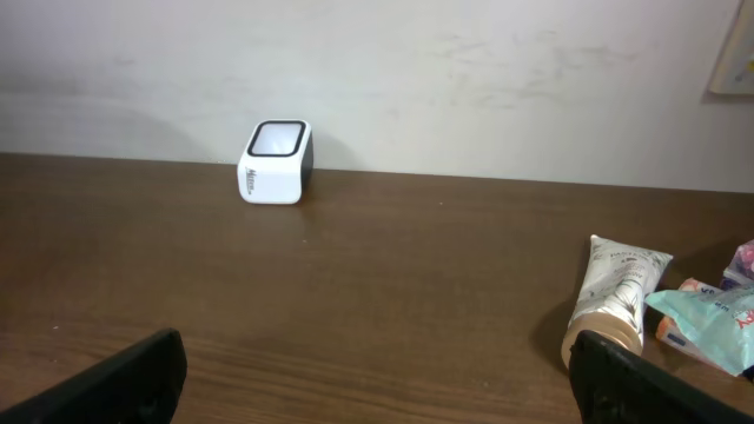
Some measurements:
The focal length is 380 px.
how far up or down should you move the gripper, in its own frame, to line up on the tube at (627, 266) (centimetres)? The gripper's vertical error to the tube at (627, 266), expressed in its own frame, is 12.1 cm down.
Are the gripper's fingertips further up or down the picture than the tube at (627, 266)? In the picture, the gripper's fingertips appear further down.
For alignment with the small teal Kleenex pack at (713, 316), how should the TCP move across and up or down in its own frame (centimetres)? It's 24.6 cm to the right and 11.3 cm down in the gripper's frame.
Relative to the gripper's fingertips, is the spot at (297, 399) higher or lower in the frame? The spot at (297, 399) is lower in the frame.
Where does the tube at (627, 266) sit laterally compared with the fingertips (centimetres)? Around 23.2 cm to the right.
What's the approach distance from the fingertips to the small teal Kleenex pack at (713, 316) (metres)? 0.149 m more.
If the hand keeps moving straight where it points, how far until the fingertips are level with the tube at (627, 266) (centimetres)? 22.6 cm from the fingertips.
